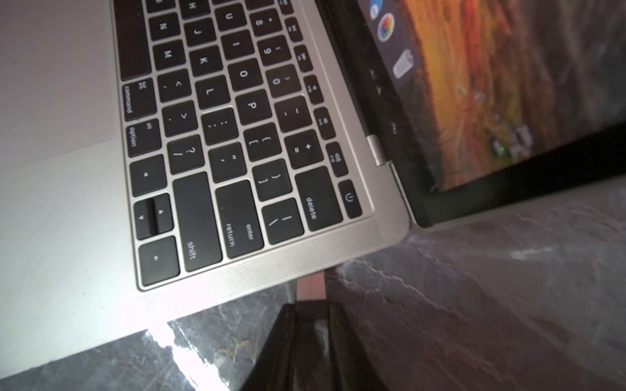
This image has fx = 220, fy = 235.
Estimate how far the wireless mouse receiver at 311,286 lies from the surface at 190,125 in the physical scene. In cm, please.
About 9.0 cm.

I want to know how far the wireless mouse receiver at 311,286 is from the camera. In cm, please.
Its depth is about 9.3 cm.

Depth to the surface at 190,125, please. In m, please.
Somewhere near 0.105 m.

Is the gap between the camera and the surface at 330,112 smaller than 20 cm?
Yep

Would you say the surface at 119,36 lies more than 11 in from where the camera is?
Nope

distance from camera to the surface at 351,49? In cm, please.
I'd estimate 10.9 cm.

